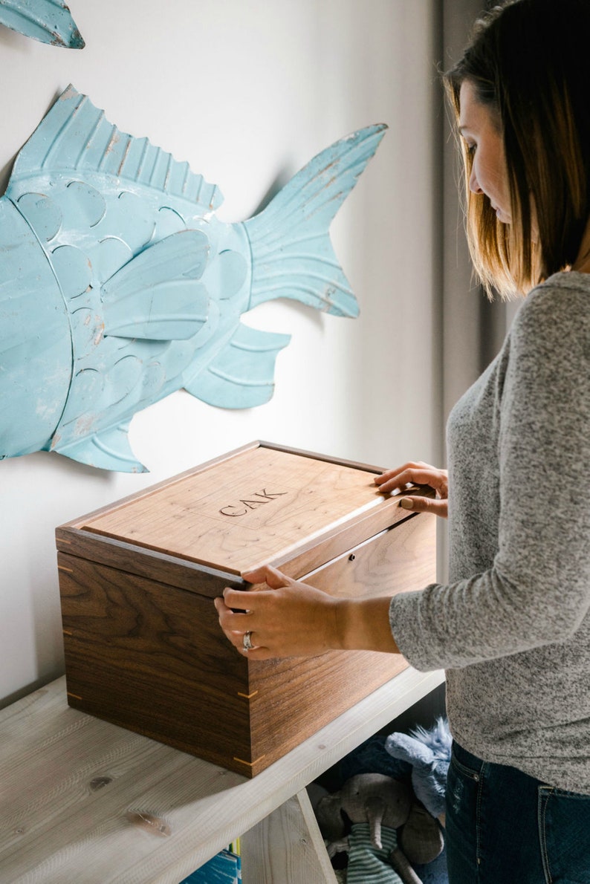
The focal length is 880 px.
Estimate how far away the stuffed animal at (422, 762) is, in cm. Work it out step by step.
Edge pixels: (414, 730), (444, 825)
Real size ≈ 16.5 cm
Apparent size = √((444 − 414)² + (825 − 730)²) = 100 px
Depth = focal length × real size / apparent size = 880 × 16.5 / 100 = 145.2 cm
